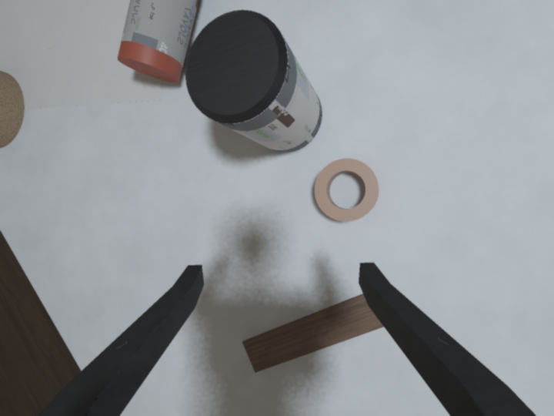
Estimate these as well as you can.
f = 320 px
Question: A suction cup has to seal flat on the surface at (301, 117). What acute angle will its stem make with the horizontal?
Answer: 0 degrees

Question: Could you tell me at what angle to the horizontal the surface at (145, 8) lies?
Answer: 12 degrees

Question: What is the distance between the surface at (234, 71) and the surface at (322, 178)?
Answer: 12.1cm

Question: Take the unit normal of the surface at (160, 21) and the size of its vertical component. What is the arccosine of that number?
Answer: 42 degrees

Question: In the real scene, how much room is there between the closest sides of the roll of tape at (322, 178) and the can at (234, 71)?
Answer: 2.9cm

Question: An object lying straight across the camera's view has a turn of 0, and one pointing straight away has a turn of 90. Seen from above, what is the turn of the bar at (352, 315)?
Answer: 26 degrees

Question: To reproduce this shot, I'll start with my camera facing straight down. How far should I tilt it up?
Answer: 18 degrees

